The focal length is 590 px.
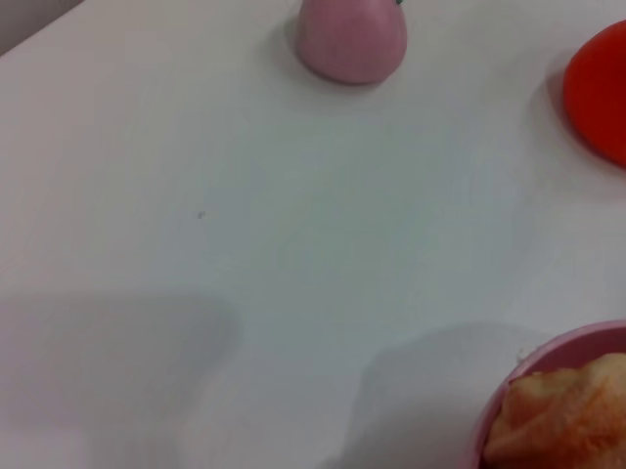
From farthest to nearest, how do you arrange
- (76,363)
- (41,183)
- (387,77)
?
(387,77)
(41,183)
(76,363)

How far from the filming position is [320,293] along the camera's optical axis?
27.1 cm

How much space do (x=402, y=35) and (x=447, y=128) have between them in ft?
0.18

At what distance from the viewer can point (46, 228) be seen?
0.875 ft

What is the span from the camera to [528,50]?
1.210 ft

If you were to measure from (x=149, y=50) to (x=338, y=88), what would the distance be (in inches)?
4.12

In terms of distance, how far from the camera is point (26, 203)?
271 millimetres

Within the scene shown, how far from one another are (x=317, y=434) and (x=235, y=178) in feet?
0.42

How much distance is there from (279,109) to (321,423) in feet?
0.54

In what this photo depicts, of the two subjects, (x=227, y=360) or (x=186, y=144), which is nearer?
(x=227, y=360)

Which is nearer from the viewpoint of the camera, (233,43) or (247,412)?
(247,412)

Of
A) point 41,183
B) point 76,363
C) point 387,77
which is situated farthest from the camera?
point 387,77

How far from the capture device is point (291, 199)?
0.960ft

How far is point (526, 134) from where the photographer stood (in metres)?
0.34

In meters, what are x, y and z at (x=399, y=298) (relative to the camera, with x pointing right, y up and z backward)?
(0.043, -0.029, -0.276)

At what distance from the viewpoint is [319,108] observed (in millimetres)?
322

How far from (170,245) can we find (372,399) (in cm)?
11.2

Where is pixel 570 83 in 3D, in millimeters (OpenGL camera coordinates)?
(151, 88, -343)

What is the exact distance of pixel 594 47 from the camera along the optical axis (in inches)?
13.16

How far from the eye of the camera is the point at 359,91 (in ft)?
1.09

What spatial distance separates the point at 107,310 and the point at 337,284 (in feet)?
0.33

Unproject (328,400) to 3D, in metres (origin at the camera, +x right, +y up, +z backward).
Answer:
(0.009, -0.068, -0.249)
